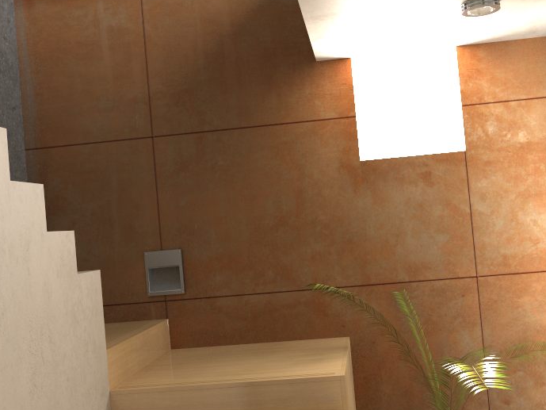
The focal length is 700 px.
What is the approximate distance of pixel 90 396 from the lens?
9.68 ft

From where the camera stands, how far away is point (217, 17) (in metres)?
4.16

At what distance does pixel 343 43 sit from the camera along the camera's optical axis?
371cm

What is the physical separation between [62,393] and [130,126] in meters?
1.93

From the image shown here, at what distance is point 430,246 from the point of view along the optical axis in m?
3.97

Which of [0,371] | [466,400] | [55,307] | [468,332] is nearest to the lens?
[0,371]

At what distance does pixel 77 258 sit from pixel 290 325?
133cm

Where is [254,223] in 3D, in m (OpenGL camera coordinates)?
(-0.11, -0.11, -4.10)

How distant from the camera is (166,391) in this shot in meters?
3.13

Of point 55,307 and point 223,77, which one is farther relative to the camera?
point 223,77

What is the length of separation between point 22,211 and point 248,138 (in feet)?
5.95

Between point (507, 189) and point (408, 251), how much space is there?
0.66 metres

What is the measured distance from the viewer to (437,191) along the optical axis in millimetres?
3969

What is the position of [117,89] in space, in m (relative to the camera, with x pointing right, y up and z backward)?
(-0.93, 0.69, -4.22)

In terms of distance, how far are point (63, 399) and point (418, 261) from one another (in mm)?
2104

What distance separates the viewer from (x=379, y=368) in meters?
3.99

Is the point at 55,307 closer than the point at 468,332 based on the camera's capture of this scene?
Yes

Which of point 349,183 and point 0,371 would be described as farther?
point 349,183

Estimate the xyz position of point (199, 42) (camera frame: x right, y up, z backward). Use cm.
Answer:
(-43, 96, -417)

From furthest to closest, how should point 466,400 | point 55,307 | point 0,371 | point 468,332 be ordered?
point 468,332, point 466,400, point 55,307, point 0,371

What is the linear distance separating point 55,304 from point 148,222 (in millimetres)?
1506

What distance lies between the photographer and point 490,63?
3947mm

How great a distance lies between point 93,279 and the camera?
10.2ft
